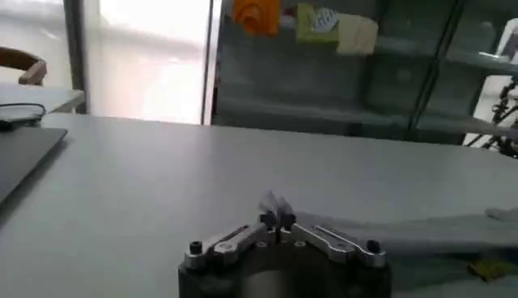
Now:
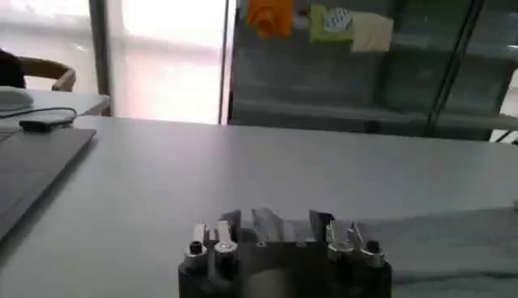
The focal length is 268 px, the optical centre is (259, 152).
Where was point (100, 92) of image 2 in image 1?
[74, 87]
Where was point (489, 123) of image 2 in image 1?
[464, 127]
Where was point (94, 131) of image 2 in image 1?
[65, 130]
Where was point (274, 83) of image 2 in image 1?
[259, 82]
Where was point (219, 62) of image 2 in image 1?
[203, 58]
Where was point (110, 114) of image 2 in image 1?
[85, 111]
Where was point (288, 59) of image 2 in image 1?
[273, 58]
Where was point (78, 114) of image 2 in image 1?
[48, 111]
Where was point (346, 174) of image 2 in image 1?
[335, 180]
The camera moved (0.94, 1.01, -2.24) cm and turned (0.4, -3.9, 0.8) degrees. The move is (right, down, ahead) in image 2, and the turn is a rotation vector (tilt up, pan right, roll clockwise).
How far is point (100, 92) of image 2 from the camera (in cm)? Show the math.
Match in image 1: (74, 87)
Lens distortion: small
Corrected for the turn = (74, 87) rotated by (-0.4, 3.9, -0.8) degrees = (99, 94)
Shift in y = 94 - 92 = 2 px, too small to triangulate
Depth: about 158.8 cm
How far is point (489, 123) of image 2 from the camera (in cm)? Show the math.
Match in image 1: (464, 127)
Lens distortion: small
Corrected for the turn = (464, 127) rotated by (-0.4, 3.9, -0.8) degrees = (494, 124)
Shift in x = 494 - 489 = 5 px, too small to triangulate
Depth: about 148.1 cm
